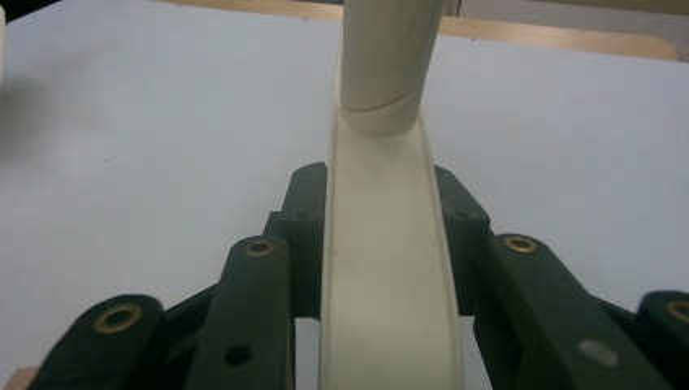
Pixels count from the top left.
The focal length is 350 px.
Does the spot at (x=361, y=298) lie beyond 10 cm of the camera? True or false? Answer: False
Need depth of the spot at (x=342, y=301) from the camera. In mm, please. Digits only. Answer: 68
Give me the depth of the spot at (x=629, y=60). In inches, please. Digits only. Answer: 13.1
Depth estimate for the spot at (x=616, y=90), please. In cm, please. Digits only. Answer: 30.2
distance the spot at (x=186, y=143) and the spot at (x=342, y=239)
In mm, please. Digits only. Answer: 250
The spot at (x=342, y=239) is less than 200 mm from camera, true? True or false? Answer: True
